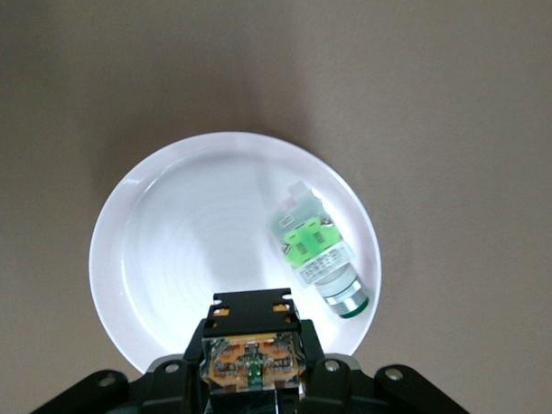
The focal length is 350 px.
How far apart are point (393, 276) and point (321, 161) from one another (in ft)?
0.324

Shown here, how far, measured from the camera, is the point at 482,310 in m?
0.244

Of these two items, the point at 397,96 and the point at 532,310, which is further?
the point at 532,310

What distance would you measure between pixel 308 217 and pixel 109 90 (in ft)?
0.477

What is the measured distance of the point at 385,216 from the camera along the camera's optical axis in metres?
0.232

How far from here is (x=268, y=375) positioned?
0.375ft

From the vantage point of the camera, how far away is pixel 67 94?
217 millimetres

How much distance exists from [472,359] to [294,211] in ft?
0.581

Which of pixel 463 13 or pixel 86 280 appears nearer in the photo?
pixel 463 13

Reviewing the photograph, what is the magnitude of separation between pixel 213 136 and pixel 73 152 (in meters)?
0.095

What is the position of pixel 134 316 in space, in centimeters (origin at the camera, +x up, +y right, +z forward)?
(-7.5, -9.7, 23.9)

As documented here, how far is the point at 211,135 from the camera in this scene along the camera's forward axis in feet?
0.675

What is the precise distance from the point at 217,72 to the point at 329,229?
0.384ft

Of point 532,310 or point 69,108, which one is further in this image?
point 532,310

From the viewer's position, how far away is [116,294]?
0.233 m

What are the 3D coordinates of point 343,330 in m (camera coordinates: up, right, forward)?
(-0.083, 0.046, 0.235)

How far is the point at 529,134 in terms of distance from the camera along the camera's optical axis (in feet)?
0.722

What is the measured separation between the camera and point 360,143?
0.223 metres

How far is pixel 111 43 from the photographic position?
212mm

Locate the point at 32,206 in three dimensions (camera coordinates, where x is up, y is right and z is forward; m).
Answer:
(0.000, -0.161, 0.231)

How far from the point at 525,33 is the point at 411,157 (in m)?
0.098
